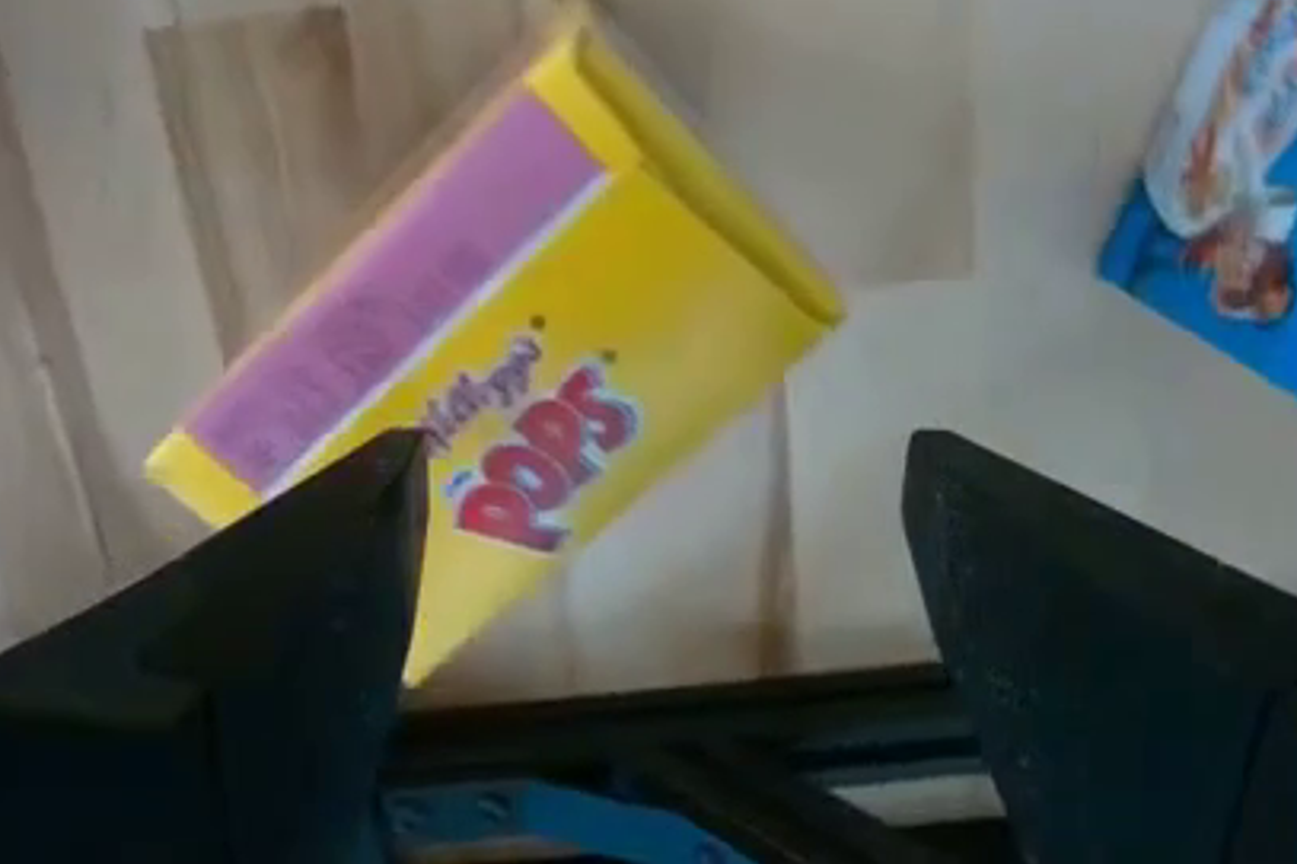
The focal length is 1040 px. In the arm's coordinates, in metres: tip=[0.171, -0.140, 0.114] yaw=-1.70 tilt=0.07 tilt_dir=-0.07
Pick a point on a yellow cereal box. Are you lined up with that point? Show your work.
Yellow cereal box: at (568, 307)
Where the gripper would land: (676, 448)
Gap right in the picture ≈ -0.012 m
Gap up in the picture ≈ 0.017 m
Picture right, in the arm's axes = (cos(yaw), sin(yaw)) = (cos(-1.70), sin(-1.70)) = (-0.129, -0.992)
Picture up, in the arm's axes = (-sin(yaw), cos(yaw)) = (0.992, -0.129)
Move = gap right × picture right + gap up × picture up = -0.012 × (-0.129, -0.992) + 0.017 × (0.992, -0.129) = (0.018, 0.010) m
Target = tip + move = (0.171, -0.140) + (0.018, 0.010) = (0.189, -0.130) m
Length of the move = √(0.018² + 0.010²) = 0.021 m
Lined up (within 0.02 m)? 0.021 ≥ 0.02, so no
